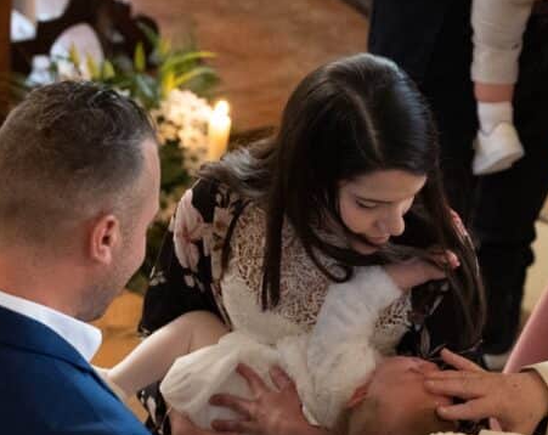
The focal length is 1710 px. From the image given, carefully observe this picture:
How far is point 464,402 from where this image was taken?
2.74 meters

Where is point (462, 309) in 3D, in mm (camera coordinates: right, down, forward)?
(323, 157, 2928)

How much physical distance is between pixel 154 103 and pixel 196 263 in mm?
2386

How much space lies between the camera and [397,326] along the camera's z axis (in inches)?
115

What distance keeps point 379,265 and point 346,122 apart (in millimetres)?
286

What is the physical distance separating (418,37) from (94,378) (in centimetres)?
274

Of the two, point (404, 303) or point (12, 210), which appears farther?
point (404, 303)

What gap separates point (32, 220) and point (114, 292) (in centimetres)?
14

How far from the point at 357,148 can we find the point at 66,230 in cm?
77

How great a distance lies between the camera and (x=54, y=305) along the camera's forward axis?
208 cm

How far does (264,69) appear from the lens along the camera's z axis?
6740 millimetres

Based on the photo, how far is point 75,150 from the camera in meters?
2.08

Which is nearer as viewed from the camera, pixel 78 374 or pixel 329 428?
pixel 78 374

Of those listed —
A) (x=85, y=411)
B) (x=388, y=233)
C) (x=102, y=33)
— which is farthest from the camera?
(x=102, y=33)

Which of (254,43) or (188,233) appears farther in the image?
(254,43)

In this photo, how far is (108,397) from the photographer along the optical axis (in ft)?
6.77

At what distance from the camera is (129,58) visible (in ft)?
20.0

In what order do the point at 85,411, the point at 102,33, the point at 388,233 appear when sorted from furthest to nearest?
1. the point at 102,33
2. the point at 388,233
3. the point at 85,411

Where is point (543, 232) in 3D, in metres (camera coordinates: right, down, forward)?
(0.94, 0.05, 5.94)

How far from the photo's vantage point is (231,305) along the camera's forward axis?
118 inches

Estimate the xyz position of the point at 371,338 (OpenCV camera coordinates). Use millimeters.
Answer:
(165, 206, 2911)

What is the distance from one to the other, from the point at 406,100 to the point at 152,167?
72cm

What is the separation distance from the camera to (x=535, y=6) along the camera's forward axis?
4549mm
